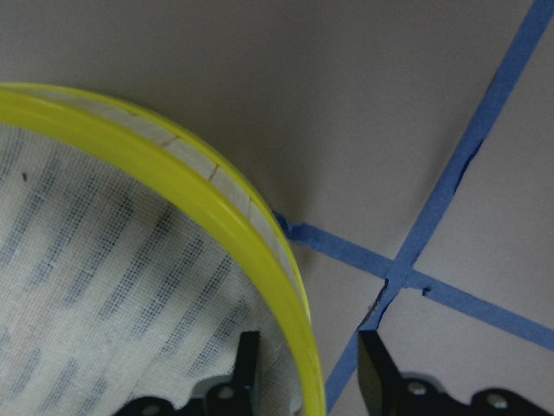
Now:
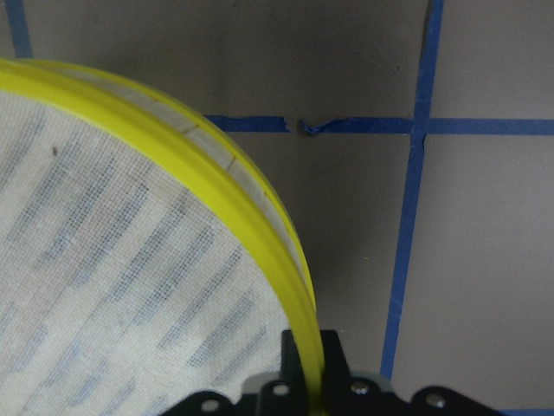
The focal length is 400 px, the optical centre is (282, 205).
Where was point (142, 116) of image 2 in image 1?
moved
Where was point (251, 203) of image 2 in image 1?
moved
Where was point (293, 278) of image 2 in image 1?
moved
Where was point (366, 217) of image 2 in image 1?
out of view
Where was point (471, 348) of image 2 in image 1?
out of view
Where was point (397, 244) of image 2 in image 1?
out of view
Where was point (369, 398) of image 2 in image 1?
on the gripper
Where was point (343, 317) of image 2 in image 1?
out of view
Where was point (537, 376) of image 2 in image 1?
out of view
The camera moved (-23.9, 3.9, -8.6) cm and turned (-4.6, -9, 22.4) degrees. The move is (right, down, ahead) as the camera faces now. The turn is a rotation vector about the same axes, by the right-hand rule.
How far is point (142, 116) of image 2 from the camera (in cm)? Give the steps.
Match in image 1: it moved, so can't triangulate
Depth ≈ 10.5 cm
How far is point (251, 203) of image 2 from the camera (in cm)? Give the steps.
Match in image 1: it moved, so can't triangulate
Depth ≈ 11.0 cm
